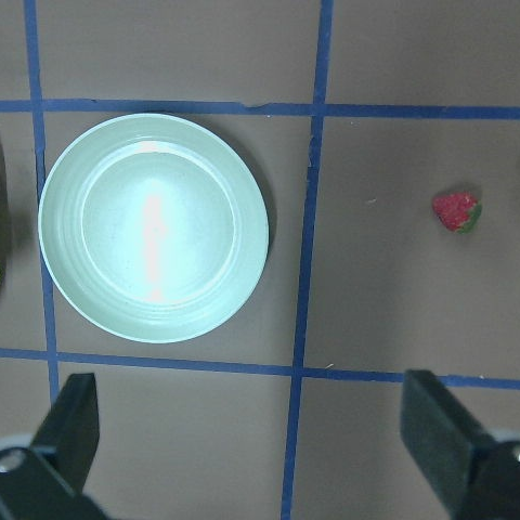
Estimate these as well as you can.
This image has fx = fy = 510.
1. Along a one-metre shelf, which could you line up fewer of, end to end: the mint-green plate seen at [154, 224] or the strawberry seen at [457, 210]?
The mint-green plate.
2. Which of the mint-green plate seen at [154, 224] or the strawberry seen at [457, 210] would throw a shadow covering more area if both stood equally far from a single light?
The mint-green plate.
